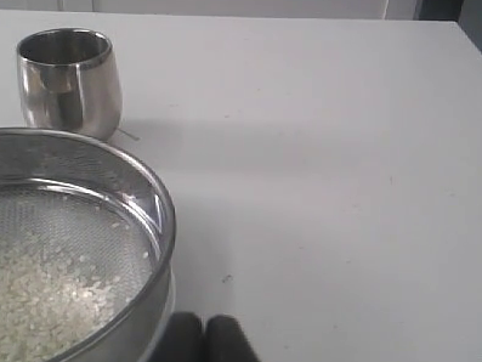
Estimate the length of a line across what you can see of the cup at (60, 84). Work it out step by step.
Actual size ≈ 7.4 cm
Edges: (20, 84), (119, 84)
Apparent size = 119 - 20 = 99 px
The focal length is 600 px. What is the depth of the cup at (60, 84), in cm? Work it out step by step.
Depth = focal length * actual size / apparent size = 600 * 7.4 / 99 = 44.8 cm
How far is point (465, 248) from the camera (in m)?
0.389
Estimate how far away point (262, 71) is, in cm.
60.4
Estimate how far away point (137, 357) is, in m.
0.306
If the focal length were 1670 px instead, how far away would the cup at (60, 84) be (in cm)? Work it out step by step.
Depth = focal length * actual size / apparent size = 1670 * 7.4 / 99 = 124.8 cm
